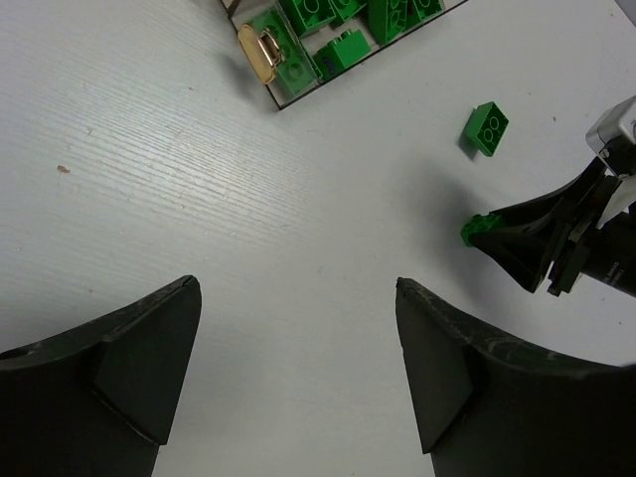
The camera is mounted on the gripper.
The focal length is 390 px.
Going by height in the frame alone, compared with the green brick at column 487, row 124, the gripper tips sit lower.
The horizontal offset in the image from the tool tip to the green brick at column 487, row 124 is 18.5 cm to the right.
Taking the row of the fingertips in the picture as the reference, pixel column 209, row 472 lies below it.
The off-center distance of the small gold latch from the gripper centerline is 2.8 cm to the left.
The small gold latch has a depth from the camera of 25.6 cm.
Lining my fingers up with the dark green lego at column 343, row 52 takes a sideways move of 2.9 cm to the right.
